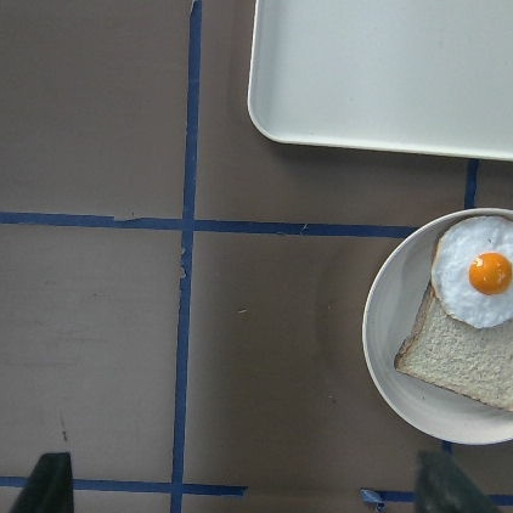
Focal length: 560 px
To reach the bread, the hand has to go right.
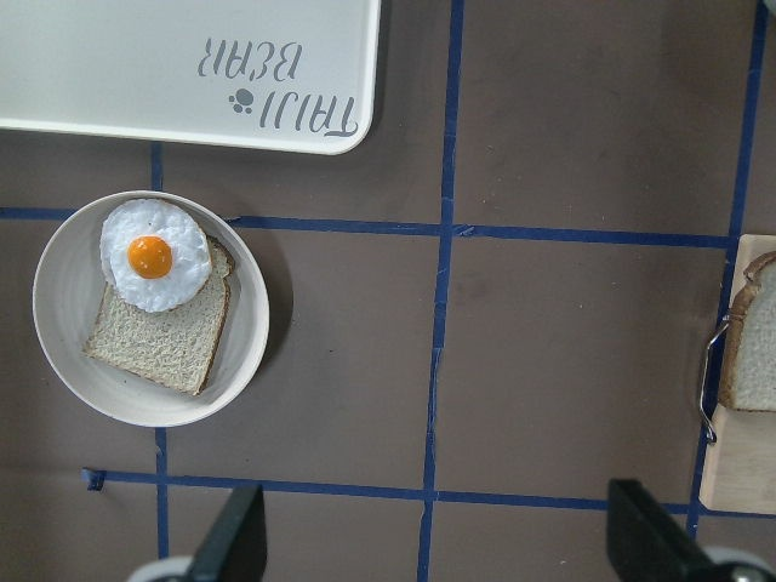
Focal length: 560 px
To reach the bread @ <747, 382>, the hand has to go right.
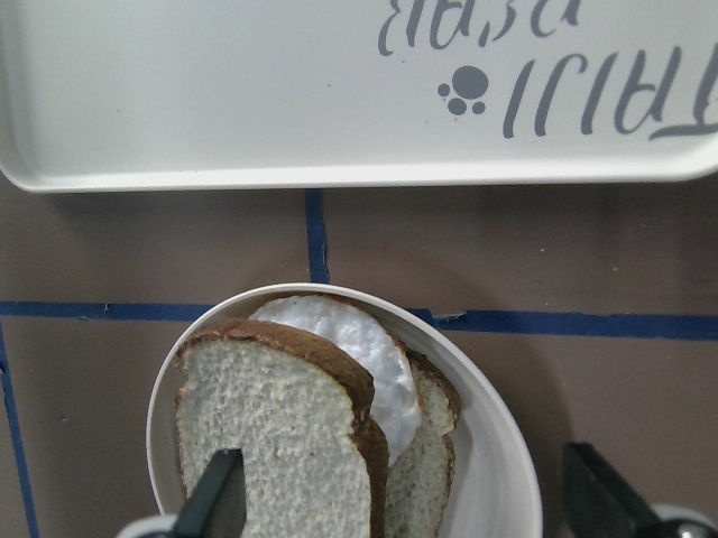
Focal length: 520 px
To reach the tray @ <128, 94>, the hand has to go left.
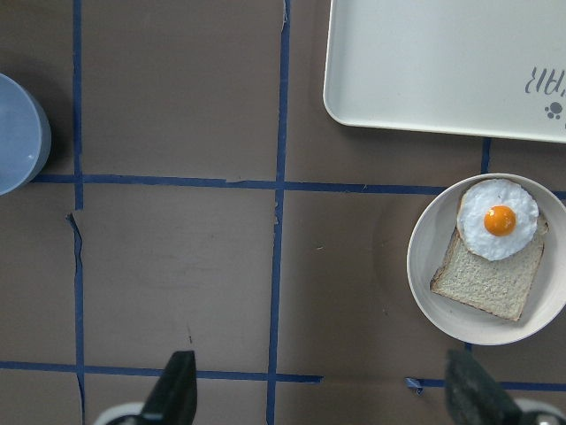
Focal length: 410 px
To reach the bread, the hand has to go right.
